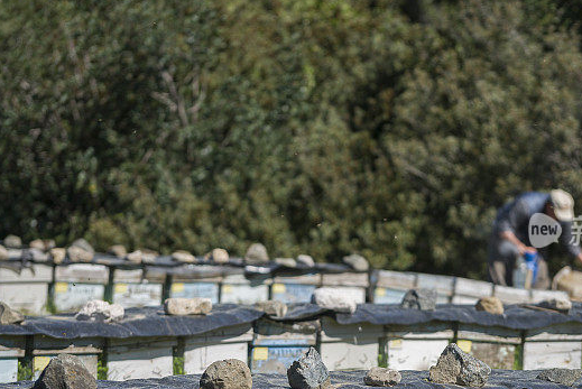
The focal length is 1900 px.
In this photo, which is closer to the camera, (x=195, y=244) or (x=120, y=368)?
(x=120, y=368)

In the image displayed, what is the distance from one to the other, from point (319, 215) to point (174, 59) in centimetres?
386

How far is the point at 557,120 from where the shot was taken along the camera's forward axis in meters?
28.8

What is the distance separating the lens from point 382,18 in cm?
3801

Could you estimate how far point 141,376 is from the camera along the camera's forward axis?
14.3 m

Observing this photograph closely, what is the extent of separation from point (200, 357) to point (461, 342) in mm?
2353

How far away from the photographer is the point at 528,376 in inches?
484

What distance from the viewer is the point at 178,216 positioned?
3084 cm

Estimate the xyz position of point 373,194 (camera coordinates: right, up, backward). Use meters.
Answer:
(1.42, 0.00, -32.42)

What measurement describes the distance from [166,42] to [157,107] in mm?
1590

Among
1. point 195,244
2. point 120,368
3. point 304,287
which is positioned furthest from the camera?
point 195,244

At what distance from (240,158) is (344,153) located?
1.88 metres

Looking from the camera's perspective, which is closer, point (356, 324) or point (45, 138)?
point (356, 324)

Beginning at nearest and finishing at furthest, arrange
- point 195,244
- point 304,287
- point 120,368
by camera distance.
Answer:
point 120,368
point 304,287
point 195,244

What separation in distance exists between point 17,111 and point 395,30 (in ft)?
24.5

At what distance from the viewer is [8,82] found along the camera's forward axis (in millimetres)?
34244

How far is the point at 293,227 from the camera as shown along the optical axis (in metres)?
33.5

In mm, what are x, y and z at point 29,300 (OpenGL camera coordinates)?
(-2786, -1136, -20276)

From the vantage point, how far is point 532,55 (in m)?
31.2

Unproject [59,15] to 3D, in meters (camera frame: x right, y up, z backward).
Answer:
(-4.22, 3.28, -34.81)

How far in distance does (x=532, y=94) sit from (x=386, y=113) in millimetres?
5691

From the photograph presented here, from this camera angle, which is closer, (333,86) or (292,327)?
(292,327)

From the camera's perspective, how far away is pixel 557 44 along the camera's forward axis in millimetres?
30362
